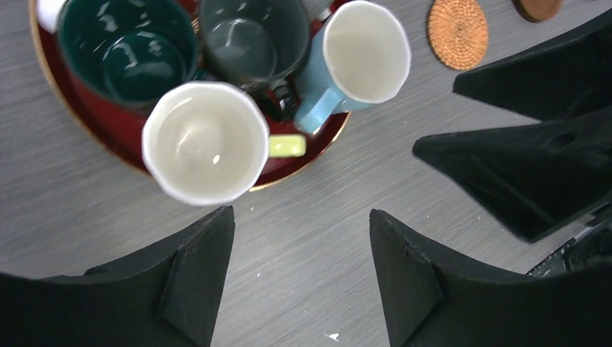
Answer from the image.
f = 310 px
**Question:** What is the distance between the camera and pixel (335, 174) (millimeters)? Just the number.
**Answer:** 373

**Question:** Work out how far pixel (242, 283) is from pixel (335, 174). In millimeters, please. Just the number.
**Answer:** 161

**Question:** Tell me if pixel (89, 190) is farther away than pixel (438, 30).
**Answer:** no

**Question:** Camera-wise, pixel (89, 272) or pixel (242, 283), which is closer?
**Answer:** pixel (89, 272)

**Question:** Depth to pixel (551, 68), please. In millimeters, please. Just the number.
**Answer:** 176

